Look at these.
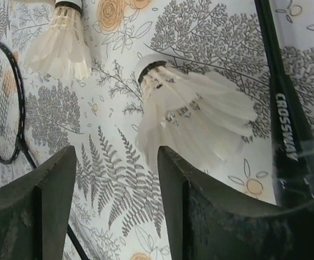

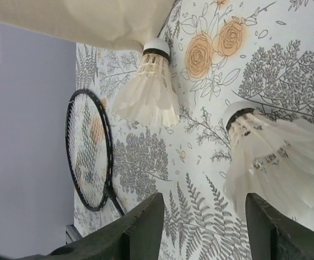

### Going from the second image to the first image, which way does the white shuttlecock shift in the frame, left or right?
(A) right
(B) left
B

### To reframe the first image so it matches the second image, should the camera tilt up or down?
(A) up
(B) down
A

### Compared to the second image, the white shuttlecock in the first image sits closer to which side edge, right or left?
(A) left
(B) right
A

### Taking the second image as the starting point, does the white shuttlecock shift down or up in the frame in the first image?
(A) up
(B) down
A

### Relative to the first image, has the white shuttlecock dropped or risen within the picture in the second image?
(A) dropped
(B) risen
A

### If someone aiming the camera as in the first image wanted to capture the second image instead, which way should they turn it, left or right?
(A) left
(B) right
A

